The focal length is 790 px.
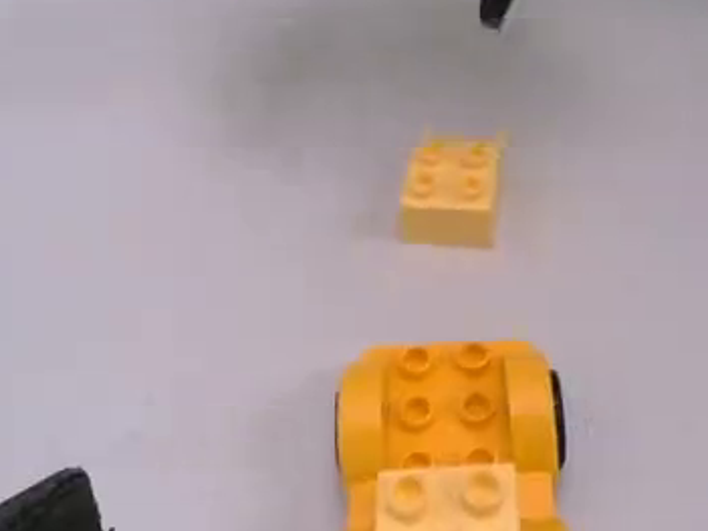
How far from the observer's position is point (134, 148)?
33.9 cm

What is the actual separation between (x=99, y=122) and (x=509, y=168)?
0.581 ft

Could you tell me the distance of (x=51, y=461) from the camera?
0.25 metres

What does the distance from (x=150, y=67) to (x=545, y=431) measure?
0.26 m

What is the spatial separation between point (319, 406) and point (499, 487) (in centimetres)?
8.3

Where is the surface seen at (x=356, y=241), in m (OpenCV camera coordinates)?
(0.002, -0.009, 0.288)

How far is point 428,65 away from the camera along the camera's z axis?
1.149ft

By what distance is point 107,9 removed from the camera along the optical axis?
1.358ft

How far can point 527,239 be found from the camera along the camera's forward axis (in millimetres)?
276

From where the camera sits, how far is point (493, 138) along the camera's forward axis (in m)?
0.31

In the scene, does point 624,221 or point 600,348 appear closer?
point 600,348

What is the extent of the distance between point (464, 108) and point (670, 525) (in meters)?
0.19

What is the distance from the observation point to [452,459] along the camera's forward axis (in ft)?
0.66

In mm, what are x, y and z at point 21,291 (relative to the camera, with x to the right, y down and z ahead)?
(-114, 9, 295)

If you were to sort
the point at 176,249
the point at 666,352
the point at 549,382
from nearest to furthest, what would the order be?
the point at 549,382 < the point at 666,352 < the point at 176,249

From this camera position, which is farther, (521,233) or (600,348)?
(521,233)

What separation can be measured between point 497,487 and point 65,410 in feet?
0.48

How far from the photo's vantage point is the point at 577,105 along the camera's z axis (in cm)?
31.9

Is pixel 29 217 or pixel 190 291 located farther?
pixel 29 217

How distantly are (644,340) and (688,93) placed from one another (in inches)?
5.16

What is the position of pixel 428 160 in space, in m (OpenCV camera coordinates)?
(0.027, -0.038, 0.280)

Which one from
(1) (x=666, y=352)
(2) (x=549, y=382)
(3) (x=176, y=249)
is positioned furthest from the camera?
(3) (x=176, y=249)

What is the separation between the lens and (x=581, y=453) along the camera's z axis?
0.729 feet
